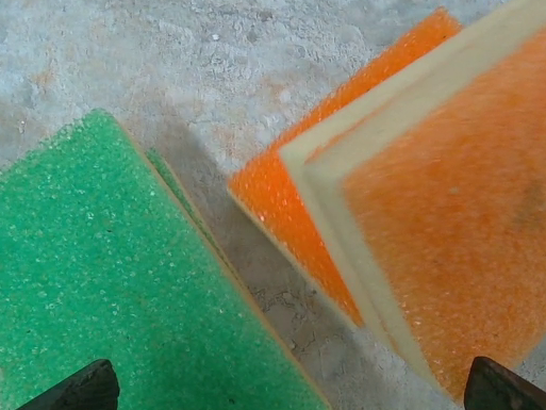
1. Which way do you tap the pale orange sponge at <263, 191>, right or left in this view, to close the gap between it and the green sponge at <73, 261>?
left
2. If the column index for the pale orange sponge at <263, 191> were accidentally copied from the green sponge at <73, 261>, would it be too large or too small, with columns numbered left to right?
too small
